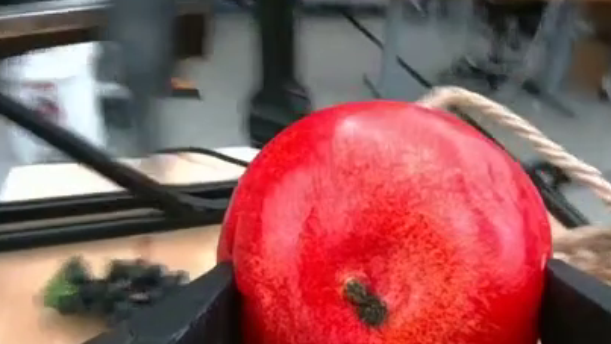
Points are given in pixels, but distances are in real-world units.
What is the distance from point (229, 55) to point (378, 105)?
3418 millimetres

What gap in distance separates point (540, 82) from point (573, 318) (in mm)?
3306

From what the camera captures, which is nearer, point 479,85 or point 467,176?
point 467,176

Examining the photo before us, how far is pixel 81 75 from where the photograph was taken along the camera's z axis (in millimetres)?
2077

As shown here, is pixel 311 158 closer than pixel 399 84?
Yes

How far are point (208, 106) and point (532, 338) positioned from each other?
2728 millimetres

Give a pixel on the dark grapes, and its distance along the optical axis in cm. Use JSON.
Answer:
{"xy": [115, 284], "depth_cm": 45.7}

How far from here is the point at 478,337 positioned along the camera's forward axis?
8.3cm

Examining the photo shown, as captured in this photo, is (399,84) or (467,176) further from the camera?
(399,84)

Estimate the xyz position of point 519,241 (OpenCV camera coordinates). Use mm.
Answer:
(39, 13, 87)

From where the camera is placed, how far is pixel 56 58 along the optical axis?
1931 mm

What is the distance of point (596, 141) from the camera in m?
2.550

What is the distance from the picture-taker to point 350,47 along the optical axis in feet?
11.932

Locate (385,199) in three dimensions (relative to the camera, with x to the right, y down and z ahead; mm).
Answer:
(15, 5, 88)

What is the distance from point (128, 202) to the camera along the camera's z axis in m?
0.609

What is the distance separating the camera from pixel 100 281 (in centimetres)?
46.5

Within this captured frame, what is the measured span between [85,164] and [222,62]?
9.244 ft

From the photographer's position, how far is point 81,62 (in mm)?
2066
